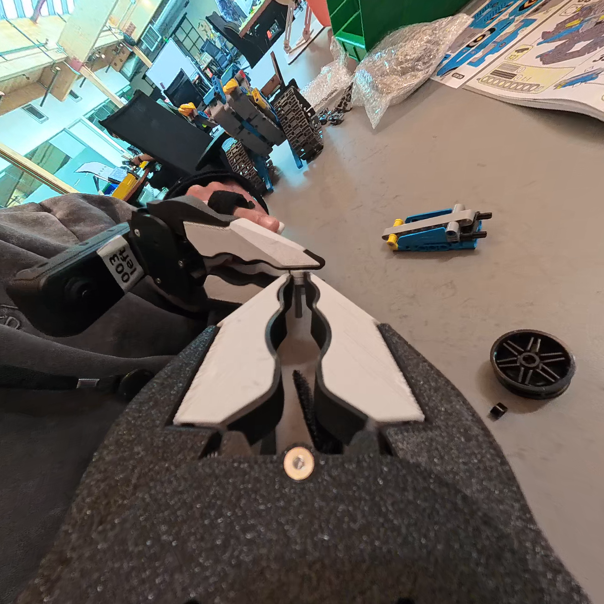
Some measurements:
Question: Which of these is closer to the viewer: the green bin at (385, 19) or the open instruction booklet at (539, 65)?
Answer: The open instruction booklet.

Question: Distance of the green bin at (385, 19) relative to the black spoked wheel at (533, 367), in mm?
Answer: 472 millimeters.

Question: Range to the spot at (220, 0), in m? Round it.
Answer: 3.42 meters.

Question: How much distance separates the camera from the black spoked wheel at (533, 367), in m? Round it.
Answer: 0.12 meters.

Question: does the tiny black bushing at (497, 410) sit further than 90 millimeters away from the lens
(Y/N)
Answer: Y.

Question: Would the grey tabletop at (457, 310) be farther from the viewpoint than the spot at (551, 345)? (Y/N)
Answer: Y.

